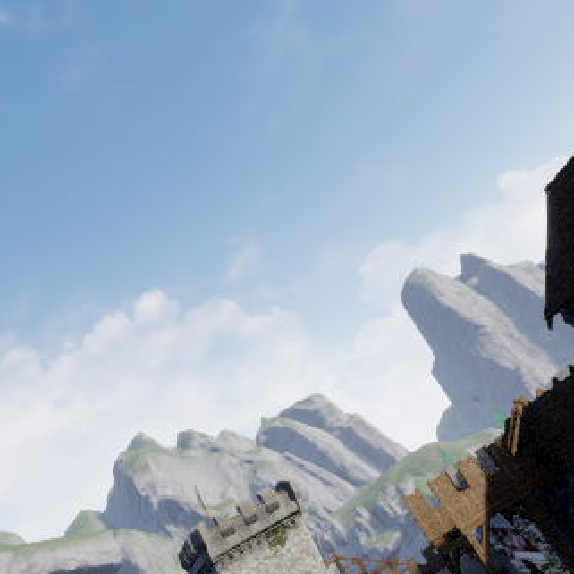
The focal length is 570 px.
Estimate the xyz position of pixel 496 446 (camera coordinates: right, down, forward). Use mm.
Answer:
(10233, 7484, 33127)

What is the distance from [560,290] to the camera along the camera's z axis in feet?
108

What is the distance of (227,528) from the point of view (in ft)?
195

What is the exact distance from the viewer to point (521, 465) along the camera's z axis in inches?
1294

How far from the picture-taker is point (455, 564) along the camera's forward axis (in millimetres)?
32076

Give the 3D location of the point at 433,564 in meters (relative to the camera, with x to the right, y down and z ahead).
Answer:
(13.32, 25.75, 64.62)

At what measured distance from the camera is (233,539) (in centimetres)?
5951

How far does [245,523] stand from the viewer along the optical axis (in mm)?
60205

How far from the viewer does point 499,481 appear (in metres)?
32.1

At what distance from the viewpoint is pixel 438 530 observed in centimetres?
3339

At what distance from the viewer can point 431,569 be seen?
64369 millimetres
